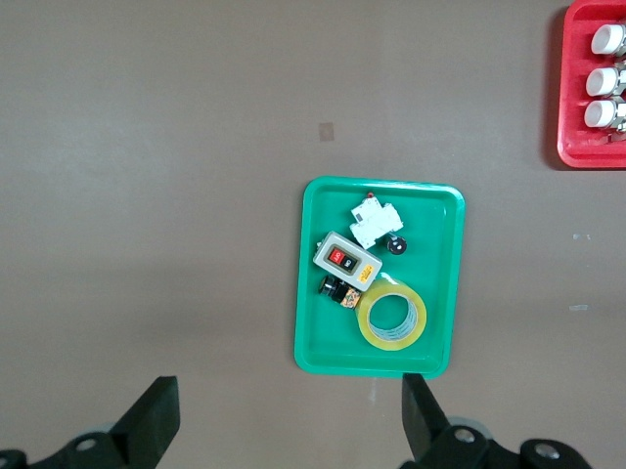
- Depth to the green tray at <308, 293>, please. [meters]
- About 0.632 meters
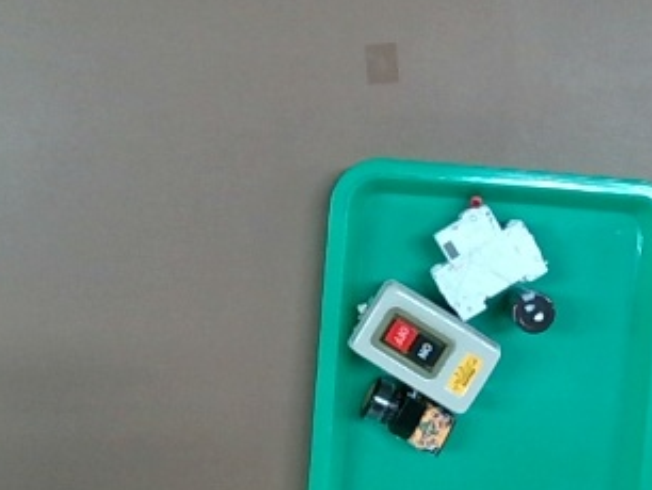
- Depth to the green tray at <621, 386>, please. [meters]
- About 0.626 meters
